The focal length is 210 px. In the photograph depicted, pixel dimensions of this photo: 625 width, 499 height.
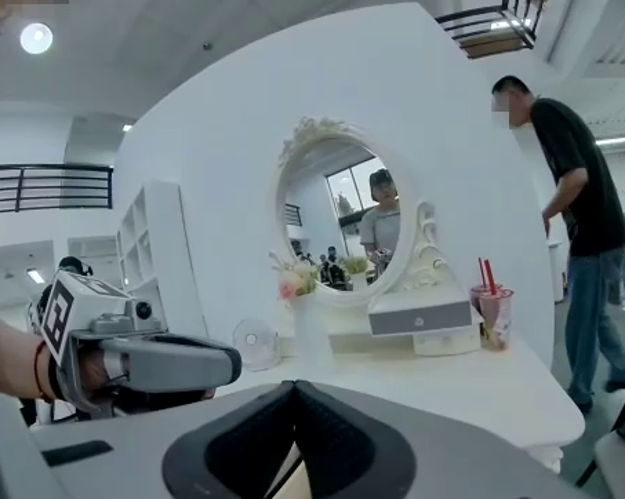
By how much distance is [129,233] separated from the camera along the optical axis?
1402 millimetres

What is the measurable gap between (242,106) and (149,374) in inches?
49.59

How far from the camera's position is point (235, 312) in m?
1.017

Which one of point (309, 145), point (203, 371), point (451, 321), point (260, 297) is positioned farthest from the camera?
point (260, 297)

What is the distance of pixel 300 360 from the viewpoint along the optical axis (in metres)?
0.503

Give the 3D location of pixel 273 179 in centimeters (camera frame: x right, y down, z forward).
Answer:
(-15.5, -29.0, 84.1)

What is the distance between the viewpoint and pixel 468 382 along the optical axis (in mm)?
323

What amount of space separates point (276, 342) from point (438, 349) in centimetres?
49.6

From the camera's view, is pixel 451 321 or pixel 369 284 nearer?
pixel 451 321

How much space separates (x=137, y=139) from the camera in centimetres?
189.1

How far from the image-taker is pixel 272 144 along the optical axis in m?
0.884

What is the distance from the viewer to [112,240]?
2.589 meters

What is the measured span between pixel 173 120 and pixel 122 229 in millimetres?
1022

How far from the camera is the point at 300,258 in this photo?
860 millimetres

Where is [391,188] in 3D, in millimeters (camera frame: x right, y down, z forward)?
(257, -204, 669)

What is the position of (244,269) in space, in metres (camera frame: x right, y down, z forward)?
(-0.327, 0.093, 0.972)

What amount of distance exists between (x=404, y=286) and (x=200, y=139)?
1.409 metres

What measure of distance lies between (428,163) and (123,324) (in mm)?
767

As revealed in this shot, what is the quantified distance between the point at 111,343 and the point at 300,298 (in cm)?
41.7

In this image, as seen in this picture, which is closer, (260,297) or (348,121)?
(348,121)

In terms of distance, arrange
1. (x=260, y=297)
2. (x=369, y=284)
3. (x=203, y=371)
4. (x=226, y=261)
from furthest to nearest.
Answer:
(x=226, y=261) > (x=260, y=297) > (x=369, y=284) > (x=203, y=371)

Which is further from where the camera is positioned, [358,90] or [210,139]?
[210,139]

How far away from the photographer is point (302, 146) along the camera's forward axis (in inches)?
30.67
